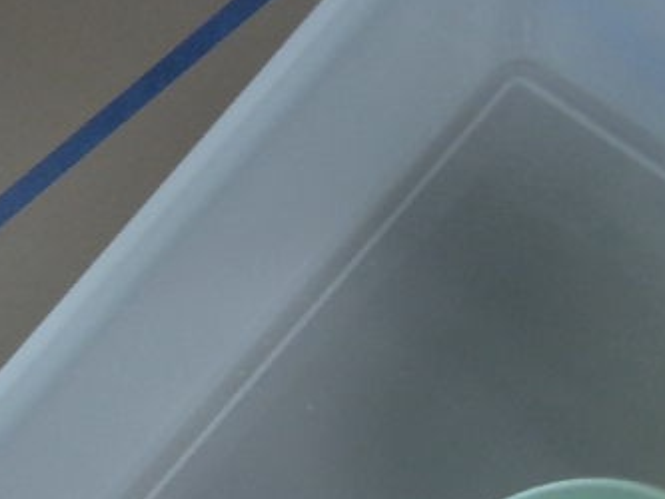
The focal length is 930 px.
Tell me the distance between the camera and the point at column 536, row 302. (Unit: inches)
Looks like 11.1 inches.
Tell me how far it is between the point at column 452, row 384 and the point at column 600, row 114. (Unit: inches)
Looks like 3.7 inches.
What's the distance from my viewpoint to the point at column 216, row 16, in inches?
Roughly 12.9 inches from the viewpoint.
